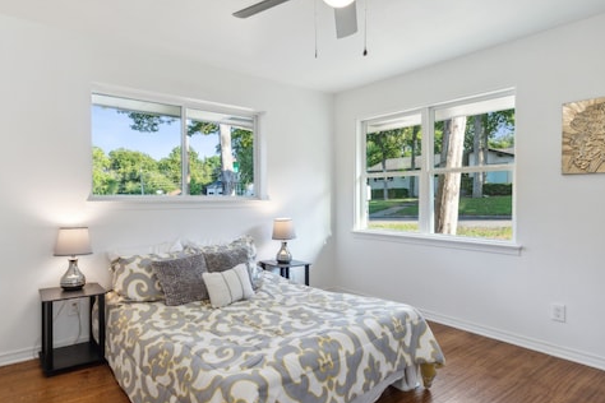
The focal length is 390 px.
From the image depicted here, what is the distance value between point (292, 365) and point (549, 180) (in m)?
2.68

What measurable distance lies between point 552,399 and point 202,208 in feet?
9.90

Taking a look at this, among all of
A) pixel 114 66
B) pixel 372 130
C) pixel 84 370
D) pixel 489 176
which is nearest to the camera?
pixel 84 370

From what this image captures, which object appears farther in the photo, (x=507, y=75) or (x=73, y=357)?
(x=507, y=75)

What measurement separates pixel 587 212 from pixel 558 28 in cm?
144

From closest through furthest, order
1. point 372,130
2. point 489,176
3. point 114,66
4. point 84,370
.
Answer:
1. point 84,370
2. point 114,66
3. point 489,176
4. point 372,130

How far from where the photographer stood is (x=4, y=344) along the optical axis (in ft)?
8.69

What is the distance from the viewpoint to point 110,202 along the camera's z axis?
3.13m

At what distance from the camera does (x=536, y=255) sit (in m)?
3.42

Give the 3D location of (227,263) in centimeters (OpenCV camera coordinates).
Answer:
(-63, 51, 316)

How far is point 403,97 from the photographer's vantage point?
4.30 m

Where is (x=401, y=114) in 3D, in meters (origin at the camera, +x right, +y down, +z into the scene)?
(1.08, -0.98, 4.44)

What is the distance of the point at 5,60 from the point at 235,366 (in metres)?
2.75

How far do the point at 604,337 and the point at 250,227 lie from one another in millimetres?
3036

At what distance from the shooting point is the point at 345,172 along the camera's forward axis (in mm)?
4944

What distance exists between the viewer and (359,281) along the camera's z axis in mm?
4746

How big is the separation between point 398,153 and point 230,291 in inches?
105

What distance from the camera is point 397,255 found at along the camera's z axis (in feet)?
14.4

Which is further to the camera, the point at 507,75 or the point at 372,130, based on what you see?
the point at 372,130

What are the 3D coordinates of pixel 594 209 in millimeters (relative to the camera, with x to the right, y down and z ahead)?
(2150, 61, 3131)

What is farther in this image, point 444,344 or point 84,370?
point 444,344

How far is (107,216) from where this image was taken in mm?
3129

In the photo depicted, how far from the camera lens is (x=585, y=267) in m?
3.18
